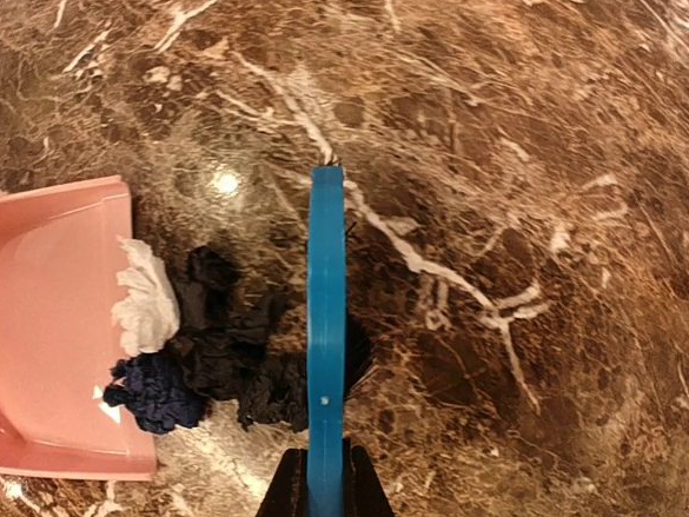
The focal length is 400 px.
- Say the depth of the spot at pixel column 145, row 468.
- 16.0 centimeters
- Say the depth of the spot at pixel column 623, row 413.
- 15.5 centimeters
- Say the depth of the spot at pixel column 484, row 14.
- 18.9 centimeters
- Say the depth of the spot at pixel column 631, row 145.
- 17.5 centimeters
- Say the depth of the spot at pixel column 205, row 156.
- 18.2 centimeters
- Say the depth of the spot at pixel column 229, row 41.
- 19.3 centimeters
